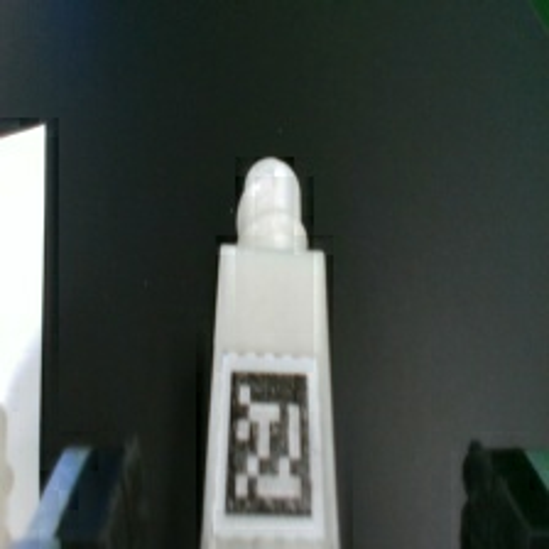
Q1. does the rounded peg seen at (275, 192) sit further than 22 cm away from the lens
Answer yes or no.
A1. No

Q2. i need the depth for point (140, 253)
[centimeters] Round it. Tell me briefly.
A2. Measured from the camera, point (140, 253) is 15 cm away.

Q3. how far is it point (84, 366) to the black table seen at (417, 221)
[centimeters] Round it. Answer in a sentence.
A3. The vector from point (84, 366) to the black table seen at (417, 221) has a length of 13 cm.

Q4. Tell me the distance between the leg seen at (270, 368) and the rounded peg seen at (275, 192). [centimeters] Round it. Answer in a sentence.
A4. The straight-line distance between the leg seen at (270, 368) and the rounded peg seen at (275, 192) is 4 cm.

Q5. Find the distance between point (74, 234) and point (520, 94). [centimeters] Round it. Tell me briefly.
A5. The straight-line distance between point (74, 234) and point (520, 94) is 20 cm.

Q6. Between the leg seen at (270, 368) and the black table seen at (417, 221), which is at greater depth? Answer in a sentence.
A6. Given the leg seen at (270, 368) and the black table seen at (417, 221), the farther one from the lens is the black table.

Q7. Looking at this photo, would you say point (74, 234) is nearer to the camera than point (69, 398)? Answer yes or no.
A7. No

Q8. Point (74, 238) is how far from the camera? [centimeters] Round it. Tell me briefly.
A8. Along the camera's viewing axis, point (74, 238) is 15 cm out.

